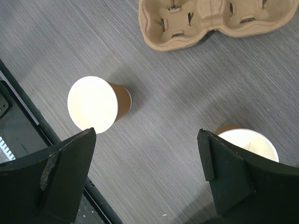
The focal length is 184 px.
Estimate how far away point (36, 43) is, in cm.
40.0
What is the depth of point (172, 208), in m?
0.37
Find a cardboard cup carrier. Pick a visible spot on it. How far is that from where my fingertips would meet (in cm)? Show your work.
Where the fingertips would meet: at (146, 133), depth ≈ 14.9 cm
Cardboard cup carrier: at (210, 23), depth ≈ 26.3 cm
Ahead = object depth − fingertip depth = 26.3 − 14.9 = 11.4 cm
Right of the fingertips ≈ 9.0 cm
Down from the fingertips ≈ -14.6 cm
Distance = √(ahead² + right² + down²) = √(11.4² + 9.0² + (-14.6)²) = 20.6 cm
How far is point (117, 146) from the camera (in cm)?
38.2
